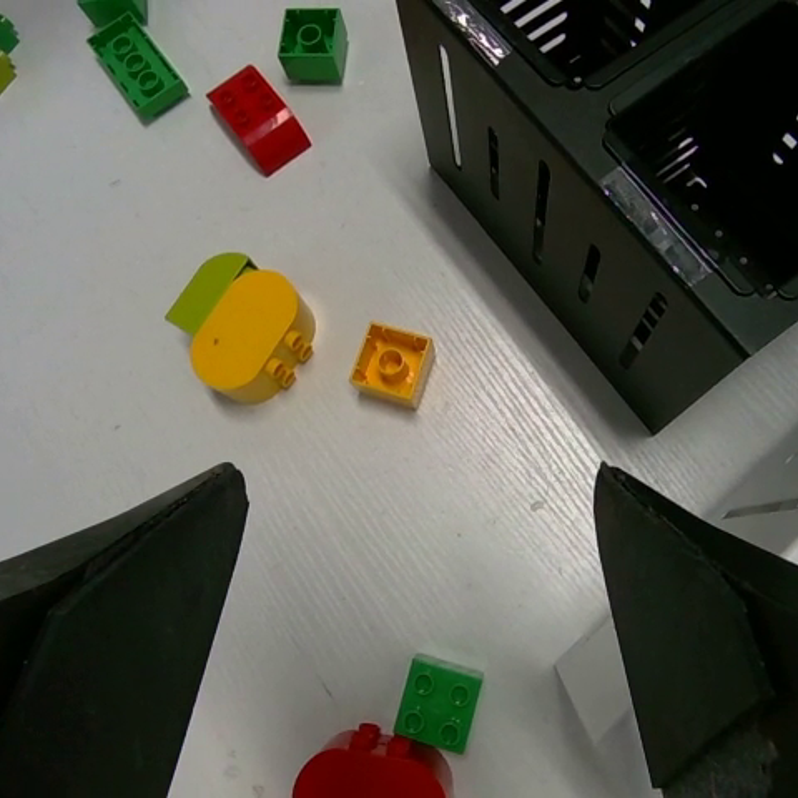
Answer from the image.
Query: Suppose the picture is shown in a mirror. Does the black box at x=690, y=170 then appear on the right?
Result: no
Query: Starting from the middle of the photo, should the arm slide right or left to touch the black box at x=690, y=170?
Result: right
